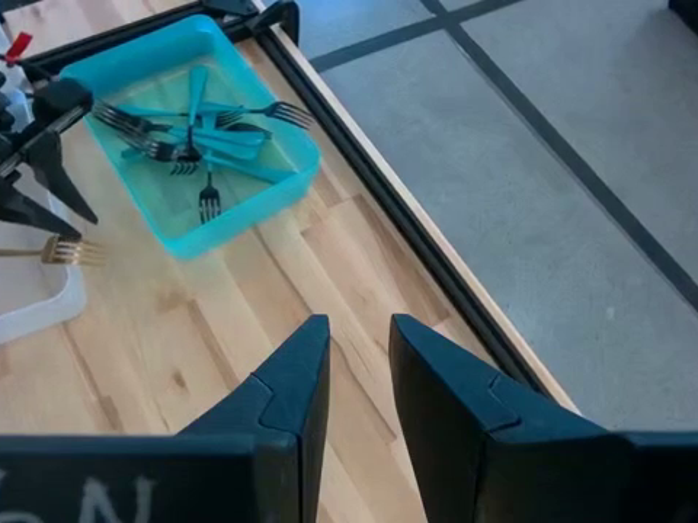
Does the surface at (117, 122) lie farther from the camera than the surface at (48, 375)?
yes

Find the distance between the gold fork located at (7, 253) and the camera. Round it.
about 47 centimetres

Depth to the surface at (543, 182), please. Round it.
about 167 centimetres

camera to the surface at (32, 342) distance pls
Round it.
about 44 centimetres

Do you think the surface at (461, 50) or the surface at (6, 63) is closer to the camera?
the surface at (6, 63)

